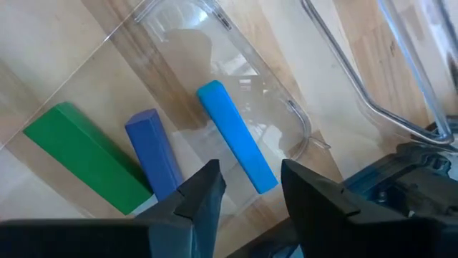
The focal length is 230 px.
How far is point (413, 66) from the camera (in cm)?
17.6
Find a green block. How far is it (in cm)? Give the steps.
Pixel: (64, 132)
Edge pixels: (43, 114), (146, 199)
Apparent span = sqrt((146 - 43)^2 + (199 - 114)^2) = 134 px
True span ≈ 7.4 cm
Distance = focal length * true span / apparent span = 230 * 7.4 / 134 = 12.7 cm
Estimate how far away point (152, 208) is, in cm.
6.3
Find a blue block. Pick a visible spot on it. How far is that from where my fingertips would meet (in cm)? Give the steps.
Where the fingertips would meet: pixel (255, 169), depth ≈ 10.9 cm
Blue block: pixel (217, 102), depth ≈ 12.8 cm
Ahead = object depth - fingertip depth = 12.8 - 10.9 = 1.9 cm
Right of the fingertips ≈ -1.9 cm
Down from the fingertips ≈ -3.3 cm
Distance = sqrt(ahead^2 + right^2 + down^2) = sqrt(1.9^2 + (-1.9)^2 + (-3.3)^2) = 4.3 cm
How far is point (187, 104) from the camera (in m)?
0.151
